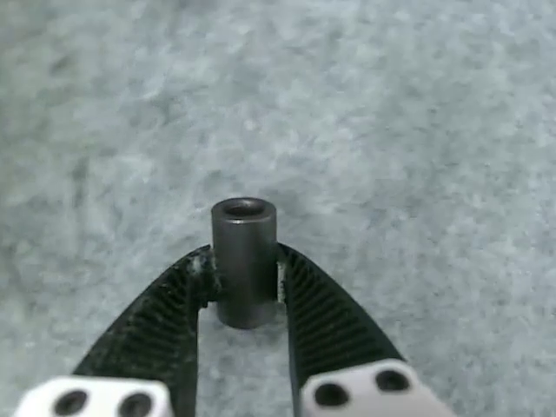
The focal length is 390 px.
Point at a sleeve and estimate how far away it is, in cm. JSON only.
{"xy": [244, 252], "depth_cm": 10.9}
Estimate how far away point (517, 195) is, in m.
0.173
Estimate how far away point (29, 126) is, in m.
0.121
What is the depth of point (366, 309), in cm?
15.2
